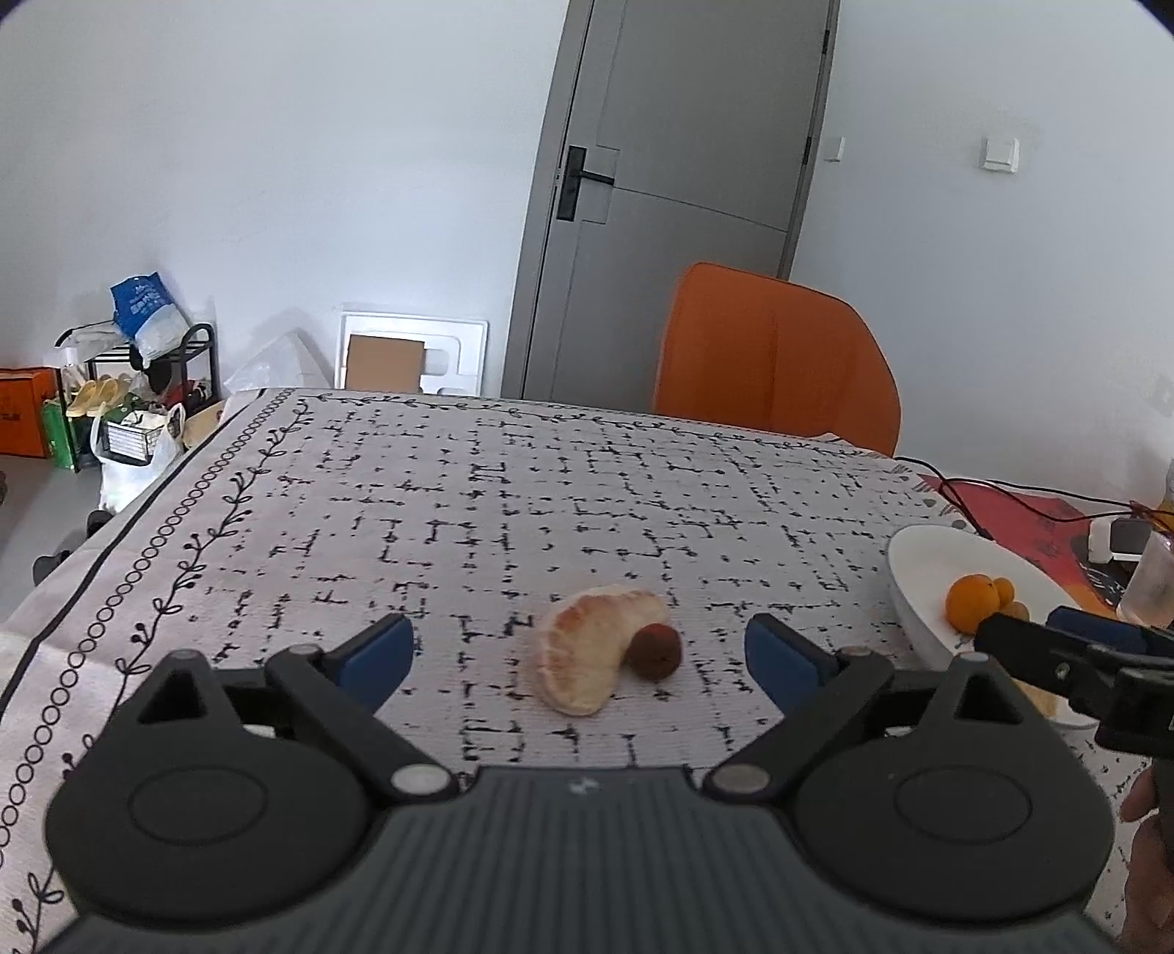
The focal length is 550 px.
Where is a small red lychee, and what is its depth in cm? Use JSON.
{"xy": [653, 652], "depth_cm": 23.4}
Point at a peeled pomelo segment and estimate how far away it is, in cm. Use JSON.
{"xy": [594, 657], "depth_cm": 22.9}
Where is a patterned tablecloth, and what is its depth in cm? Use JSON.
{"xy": [515, 498], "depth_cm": 35.4}
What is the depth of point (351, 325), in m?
1.537
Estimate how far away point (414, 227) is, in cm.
144.6
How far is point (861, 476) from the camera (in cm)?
49.6
